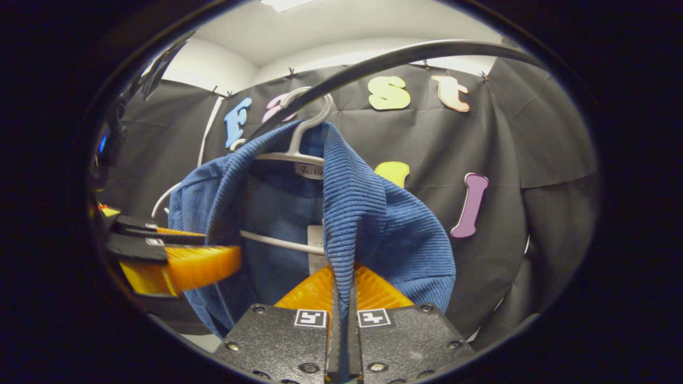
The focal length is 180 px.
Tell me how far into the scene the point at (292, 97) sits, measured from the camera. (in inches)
roughly 6.2 in
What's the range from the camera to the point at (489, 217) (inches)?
roughly 19.8 in
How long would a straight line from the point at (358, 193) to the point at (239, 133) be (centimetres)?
roughly 100.1 cm
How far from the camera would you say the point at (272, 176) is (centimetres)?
roughly 16.8 cm
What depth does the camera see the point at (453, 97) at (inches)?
roughly 21.5 in
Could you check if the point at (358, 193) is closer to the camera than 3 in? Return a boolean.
false
